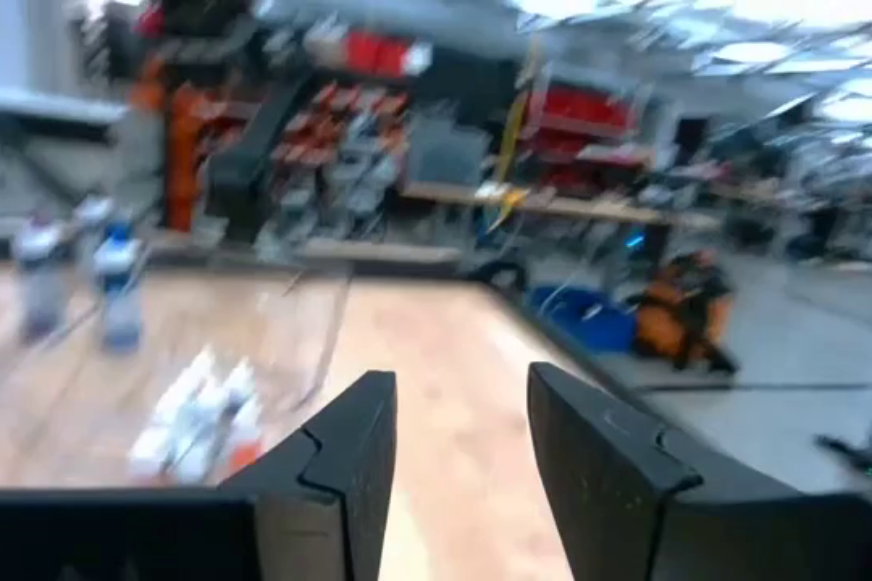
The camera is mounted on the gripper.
What is the lateral distance, with direction, from the gripper tips to the blue-topped bottle @ x=117, y=252?
left: 265 mm
how far ahead along the gripper direction is the blue-topped bottle @ x=117, y=252
approximately 332 mm
